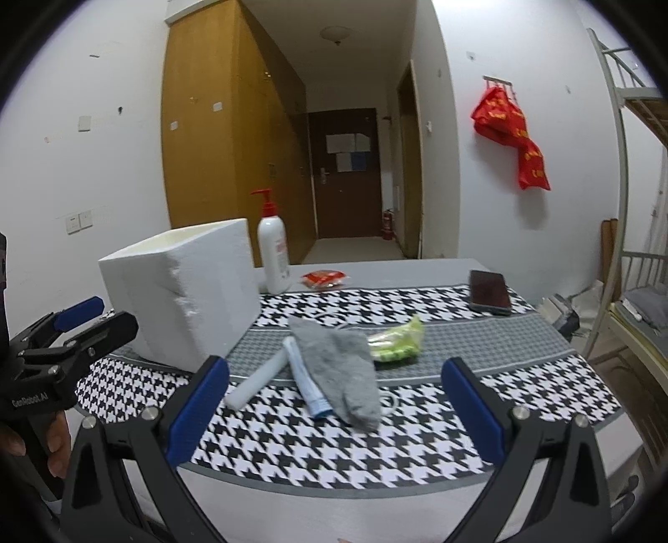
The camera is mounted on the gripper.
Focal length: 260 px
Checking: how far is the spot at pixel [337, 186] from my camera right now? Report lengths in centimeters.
372.2 centimeters.

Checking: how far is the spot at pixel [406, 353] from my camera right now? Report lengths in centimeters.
27.3 centimeters.

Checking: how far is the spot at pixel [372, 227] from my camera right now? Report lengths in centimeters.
393.4 centimeters.

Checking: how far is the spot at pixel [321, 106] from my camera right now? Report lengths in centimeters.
322.7 centimeters.

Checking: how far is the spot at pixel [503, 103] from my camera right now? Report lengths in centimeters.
85.5 centimeters.

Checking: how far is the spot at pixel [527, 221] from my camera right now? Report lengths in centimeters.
118.0 centimeters.

